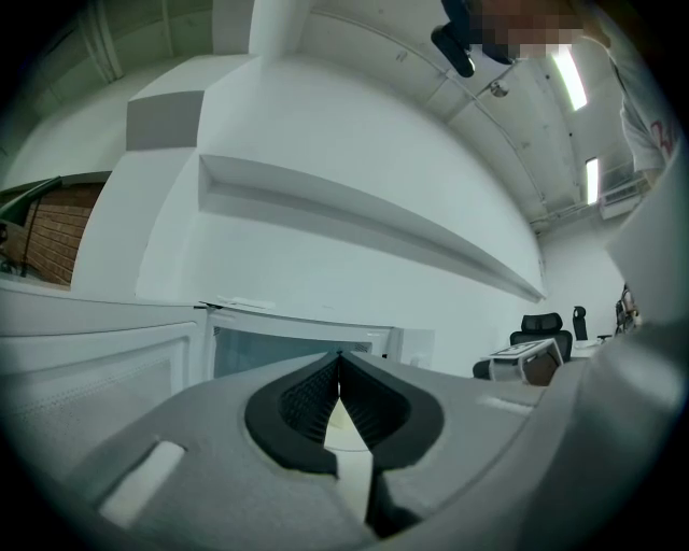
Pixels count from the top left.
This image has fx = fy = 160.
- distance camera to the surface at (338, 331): 278 millimeters
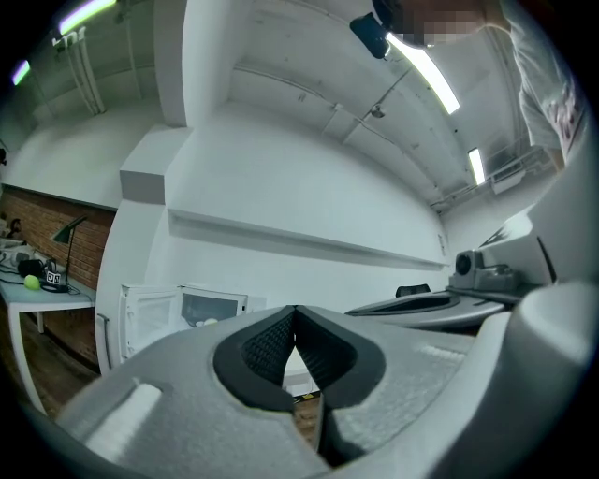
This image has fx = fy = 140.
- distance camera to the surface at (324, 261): 1315 millimeters
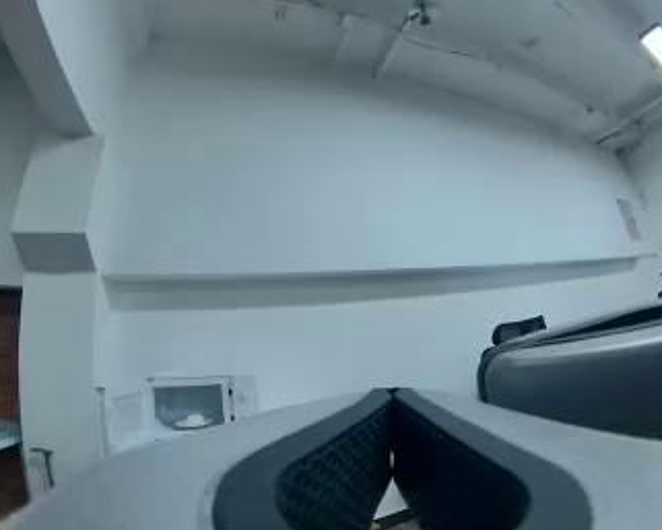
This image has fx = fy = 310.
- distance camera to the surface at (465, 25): 1912 millimeters
